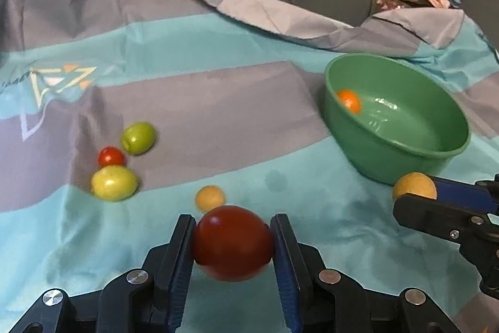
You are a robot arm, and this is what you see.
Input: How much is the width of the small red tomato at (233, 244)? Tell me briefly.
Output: My estimate is 30 mm.
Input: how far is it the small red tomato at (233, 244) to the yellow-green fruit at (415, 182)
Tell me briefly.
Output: I'd say 107 mm.
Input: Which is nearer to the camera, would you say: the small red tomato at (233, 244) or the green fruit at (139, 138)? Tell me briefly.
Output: The small red tomato, by the look of it.
